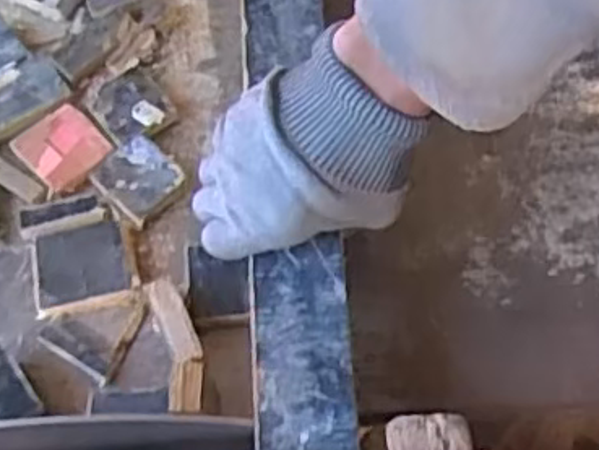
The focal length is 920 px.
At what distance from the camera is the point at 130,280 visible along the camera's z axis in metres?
0.549

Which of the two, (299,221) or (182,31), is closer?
(299,221)

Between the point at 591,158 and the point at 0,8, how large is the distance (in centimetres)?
41.9

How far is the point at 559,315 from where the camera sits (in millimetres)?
550

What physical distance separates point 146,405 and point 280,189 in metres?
0.158

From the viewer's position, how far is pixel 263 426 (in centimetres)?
45.9

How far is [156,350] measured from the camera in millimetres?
550

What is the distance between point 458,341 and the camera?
54.3cm

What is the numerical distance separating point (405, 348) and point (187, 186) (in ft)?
0.555

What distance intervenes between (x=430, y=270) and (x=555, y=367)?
3.66 inches

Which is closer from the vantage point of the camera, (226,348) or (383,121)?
(383,121)

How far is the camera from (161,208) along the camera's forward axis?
578mm

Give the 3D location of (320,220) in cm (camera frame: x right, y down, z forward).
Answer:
(1.1, -0.3, 47.8)

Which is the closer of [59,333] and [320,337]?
[320,337]

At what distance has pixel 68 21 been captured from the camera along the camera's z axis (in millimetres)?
644

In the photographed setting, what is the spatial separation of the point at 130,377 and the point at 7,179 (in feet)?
0.489

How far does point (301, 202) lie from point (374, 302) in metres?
0.112

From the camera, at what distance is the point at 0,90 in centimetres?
60.9

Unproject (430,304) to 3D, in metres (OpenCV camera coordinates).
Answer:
(0.079, 0.048, 0.553)

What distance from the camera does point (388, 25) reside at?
41.5 centimetres

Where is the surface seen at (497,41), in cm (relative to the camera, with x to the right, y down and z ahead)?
(8.6, -8.0, 39.9)

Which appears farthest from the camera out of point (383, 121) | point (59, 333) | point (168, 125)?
point (168, 125)

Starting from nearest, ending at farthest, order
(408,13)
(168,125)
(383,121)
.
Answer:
(408,13)
(383,121)
(168,125)
